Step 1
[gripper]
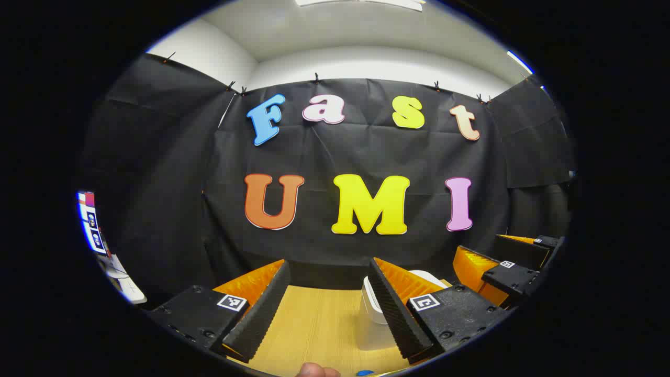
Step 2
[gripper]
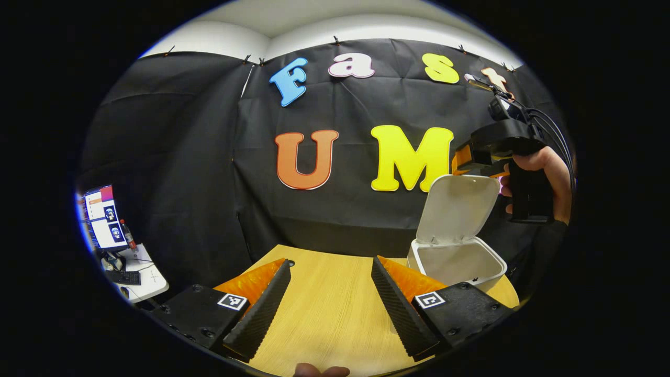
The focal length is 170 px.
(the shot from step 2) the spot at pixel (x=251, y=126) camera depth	657 mm.
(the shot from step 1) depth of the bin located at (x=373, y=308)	245 mm.
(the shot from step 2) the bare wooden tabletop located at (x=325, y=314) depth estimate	333 mm.
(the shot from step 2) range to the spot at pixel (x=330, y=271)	538 mm.
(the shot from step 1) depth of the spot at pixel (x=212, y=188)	644 mm.
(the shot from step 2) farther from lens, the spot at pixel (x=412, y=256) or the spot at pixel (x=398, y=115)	The spot at pixel (x=398, y=115).
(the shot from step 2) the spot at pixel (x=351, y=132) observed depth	617 mm.
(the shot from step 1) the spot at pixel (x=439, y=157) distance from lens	698 mm.
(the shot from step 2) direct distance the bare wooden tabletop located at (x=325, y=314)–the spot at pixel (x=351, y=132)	702 mm.
